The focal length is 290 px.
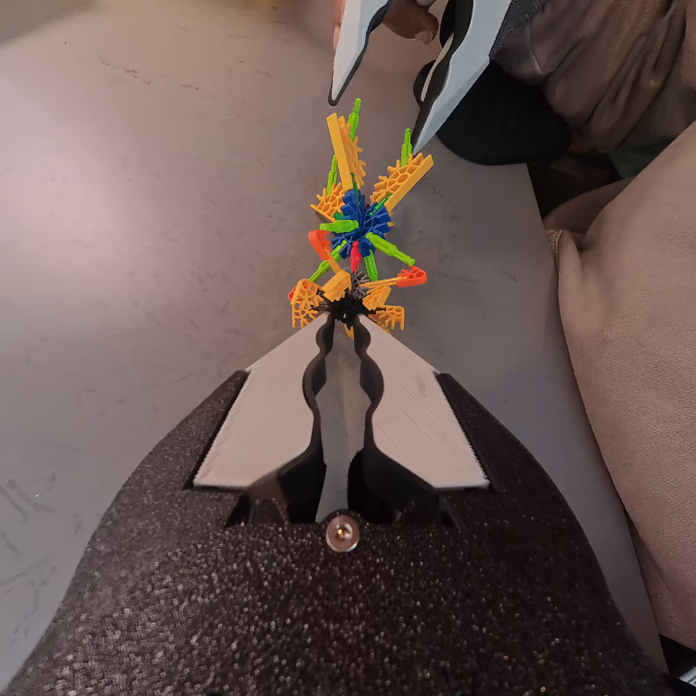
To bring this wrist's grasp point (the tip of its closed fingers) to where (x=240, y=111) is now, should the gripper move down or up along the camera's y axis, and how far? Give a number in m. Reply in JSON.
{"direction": "up", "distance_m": 0.168}

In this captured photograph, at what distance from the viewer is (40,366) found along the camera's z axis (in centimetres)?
13.9

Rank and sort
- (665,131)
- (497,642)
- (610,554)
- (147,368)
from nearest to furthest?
(497,642), (147,368), (610,554), (665,131)

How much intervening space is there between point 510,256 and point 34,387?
323 millimetres

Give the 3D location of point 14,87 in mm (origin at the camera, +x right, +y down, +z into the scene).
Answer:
(-209, -163, 183)

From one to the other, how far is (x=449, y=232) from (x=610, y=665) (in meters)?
0.250

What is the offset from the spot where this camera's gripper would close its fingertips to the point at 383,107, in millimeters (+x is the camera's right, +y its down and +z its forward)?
(33, -211, 120)

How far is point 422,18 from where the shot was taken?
0.211 meters

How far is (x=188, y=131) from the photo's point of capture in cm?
20.7

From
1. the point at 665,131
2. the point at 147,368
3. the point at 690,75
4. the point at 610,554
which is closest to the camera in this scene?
the point at 147,368

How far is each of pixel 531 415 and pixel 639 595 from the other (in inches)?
4.63

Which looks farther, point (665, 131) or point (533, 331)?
point (665, 131)

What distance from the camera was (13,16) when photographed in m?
0.199

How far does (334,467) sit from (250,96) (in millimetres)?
285

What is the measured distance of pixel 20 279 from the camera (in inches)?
5.87

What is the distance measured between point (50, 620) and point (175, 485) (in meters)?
0.119

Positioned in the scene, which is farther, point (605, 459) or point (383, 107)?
point (383, 107)

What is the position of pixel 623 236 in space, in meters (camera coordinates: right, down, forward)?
(0.204, -0.082, 0.216)

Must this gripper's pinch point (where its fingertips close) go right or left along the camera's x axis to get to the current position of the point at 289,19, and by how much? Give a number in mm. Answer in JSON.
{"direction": "left", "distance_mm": 56}

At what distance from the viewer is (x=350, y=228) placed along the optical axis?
0.519 ft

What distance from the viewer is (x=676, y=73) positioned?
0.261 meters

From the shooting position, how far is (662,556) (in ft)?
0.559

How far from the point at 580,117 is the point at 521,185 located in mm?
115

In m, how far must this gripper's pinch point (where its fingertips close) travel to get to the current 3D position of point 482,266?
0.149

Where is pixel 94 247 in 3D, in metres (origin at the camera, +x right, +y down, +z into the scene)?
(-0.143, -0.057, 0.164)

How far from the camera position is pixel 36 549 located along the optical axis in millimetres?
119

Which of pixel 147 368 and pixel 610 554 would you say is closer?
pixel 147 368
